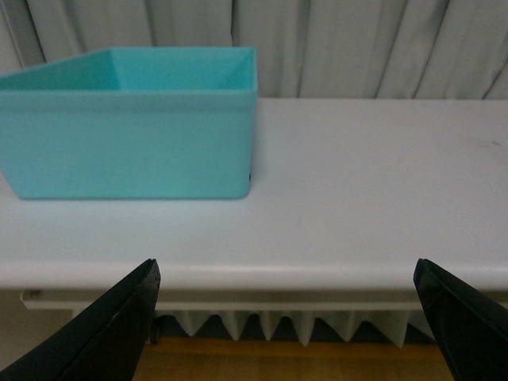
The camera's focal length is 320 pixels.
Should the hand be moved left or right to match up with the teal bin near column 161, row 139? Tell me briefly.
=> Easy: left.
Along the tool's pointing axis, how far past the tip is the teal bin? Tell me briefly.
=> Approx. 195 mm.
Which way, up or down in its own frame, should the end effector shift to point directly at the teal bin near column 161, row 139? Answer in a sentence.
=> Shift down.
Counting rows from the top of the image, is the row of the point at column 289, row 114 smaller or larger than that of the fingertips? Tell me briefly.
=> The row number is smaller for the point at column 289, row 114.
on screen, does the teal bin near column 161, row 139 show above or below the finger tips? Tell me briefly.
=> In the shot, the teal bin near column 161, row 139 is above the finger tips.
